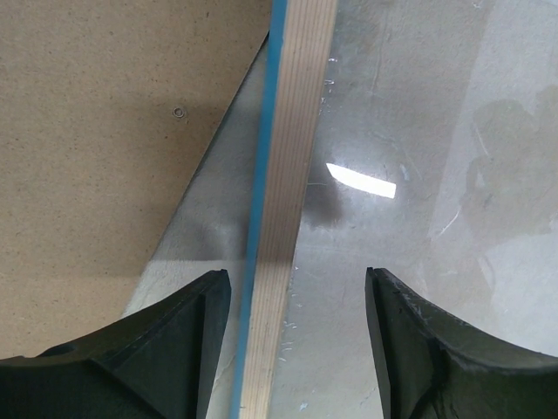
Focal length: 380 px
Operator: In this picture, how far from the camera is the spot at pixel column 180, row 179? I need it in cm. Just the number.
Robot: 14.0
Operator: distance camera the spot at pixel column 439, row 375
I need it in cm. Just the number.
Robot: 6.8
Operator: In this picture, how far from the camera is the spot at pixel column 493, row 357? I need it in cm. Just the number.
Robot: 6.1
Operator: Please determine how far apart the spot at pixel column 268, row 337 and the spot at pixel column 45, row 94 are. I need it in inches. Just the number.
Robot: 4.6
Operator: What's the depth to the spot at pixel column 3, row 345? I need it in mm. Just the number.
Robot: 157
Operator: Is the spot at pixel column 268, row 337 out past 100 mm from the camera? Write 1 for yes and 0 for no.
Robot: 1
